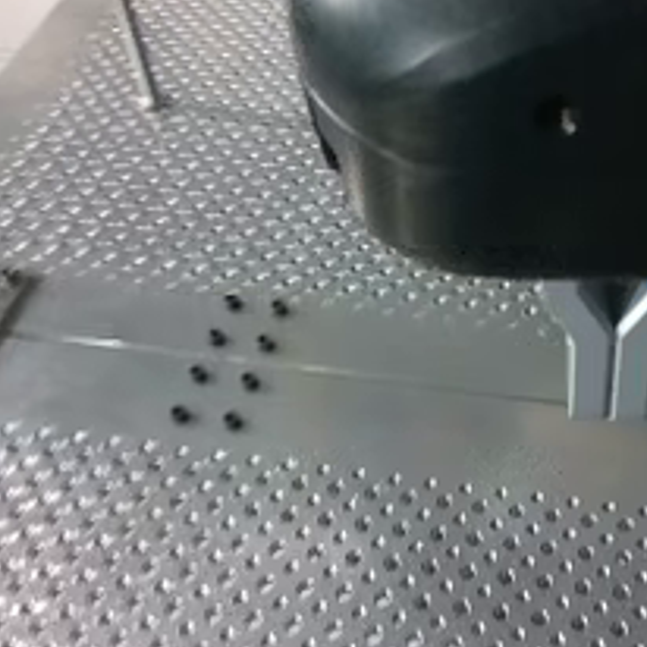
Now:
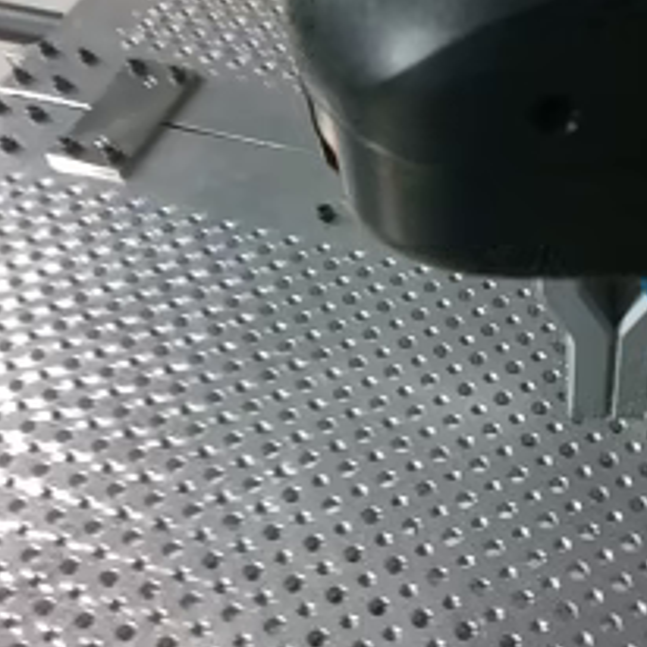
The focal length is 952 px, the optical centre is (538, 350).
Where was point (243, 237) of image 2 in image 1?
[94, 449]
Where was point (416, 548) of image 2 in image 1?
out of view
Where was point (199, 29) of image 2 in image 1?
[29, 224]
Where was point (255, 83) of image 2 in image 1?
[95, 278]
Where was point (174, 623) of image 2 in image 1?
out of view
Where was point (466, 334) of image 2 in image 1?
[339, 532]
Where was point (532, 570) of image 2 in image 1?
out of view
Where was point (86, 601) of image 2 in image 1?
out of view
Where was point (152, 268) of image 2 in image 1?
out of view
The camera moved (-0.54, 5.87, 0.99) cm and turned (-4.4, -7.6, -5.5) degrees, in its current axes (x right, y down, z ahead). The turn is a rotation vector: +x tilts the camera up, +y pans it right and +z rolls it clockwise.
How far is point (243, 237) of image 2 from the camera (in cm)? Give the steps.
Match in image 1: (94, 449)
Lens distortion: small
With the camera's turn undone = (94, 449) rotated by (4.4, 7.6, 5.5) degrees = (237, 338)
Disparity in y = 338 − 237 = 101 px
Pixels from centre = 338 − 350 = -12 px
Depth = (focal length × move down − pixels from centre × move ahead) / disparity = (952 × 5.87 − (-12) × 0.99) / 101 = (5588.24 − (-11.88)) / 101 = 5600.12 / 101 = 55.4 cm
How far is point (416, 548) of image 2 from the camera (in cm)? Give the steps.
Match in image 1: out of view, so can't triangulate
Estimated depth ≈ 43.8 cm
